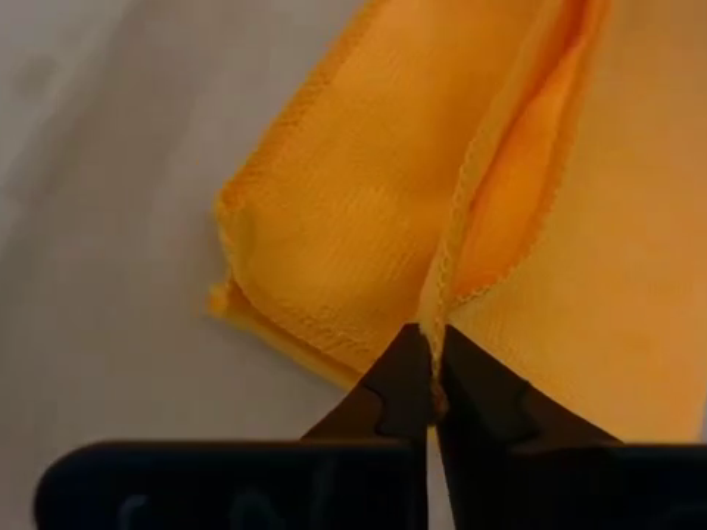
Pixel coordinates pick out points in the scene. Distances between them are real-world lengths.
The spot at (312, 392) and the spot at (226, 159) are 2.3 inches apart.
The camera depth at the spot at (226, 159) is 4.4 inches.
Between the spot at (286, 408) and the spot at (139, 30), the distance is 3.5 inches.
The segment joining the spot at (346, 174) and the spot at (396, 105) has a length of 1.0 inches.
